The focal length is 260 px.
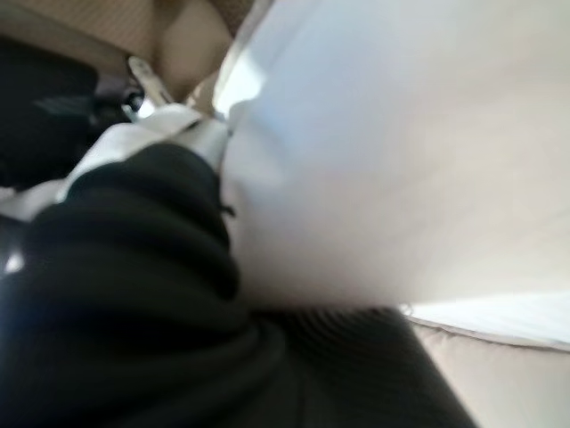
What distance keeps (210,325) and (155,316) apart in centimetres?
1.1

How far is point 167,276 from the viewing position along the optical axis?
0.054 meters

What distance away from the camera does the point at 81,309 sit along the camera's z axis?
4.6 cm

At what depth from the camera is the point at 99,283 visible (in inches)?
1.87

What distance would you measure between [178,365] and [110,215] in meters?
0.031

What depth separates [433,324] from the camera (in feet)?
2.562

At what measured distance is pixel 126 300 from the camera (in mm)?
48

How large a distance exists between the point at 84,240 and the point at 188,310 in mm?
25

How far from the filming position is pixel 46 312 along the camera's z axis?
0.150 ft

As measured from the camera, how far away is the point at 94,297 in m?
0.046

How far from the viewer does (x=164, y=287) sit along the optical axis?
52mm

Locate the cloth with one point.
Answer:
[384, 152]

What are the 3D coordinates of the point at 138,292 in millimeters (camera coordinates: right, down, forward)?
(-23, 14, 49)

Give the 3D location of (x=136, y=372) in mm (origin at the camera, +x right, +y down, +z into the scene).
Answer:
(-21, 27, 45)
